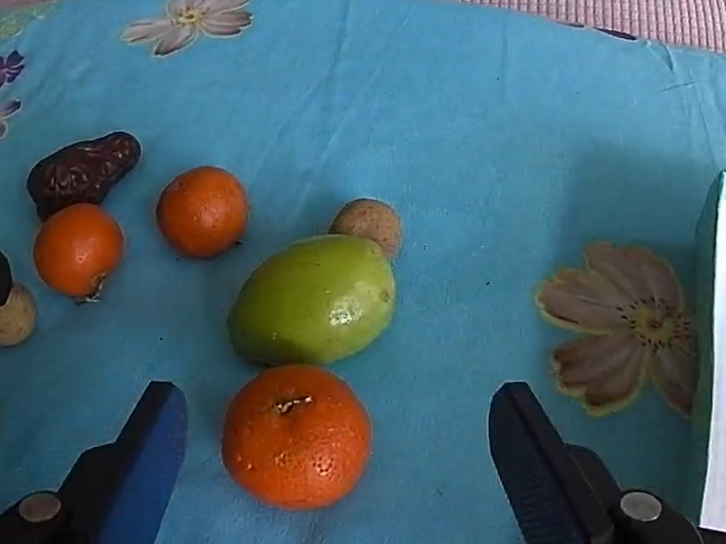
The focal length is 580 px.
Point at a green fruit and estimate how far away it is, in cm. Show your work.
Pixel: (311, 301)
Edge pixels: (235, 299), (396, 299)
Size in pixels = 396 − 235 = 161 px
Actual size ≈ 4.8 cm
Depth = focal length × actual size ÷ size in pixels = 580 × 4.8 ÷ 161 = 17.3 cm
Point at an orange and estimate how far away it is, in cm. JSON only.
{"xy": [295, 438], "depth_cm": 13.5}
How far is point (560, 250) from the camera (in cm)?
20.1
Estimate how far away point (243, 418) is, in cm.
14.1
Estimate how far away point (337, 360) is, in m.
0.180
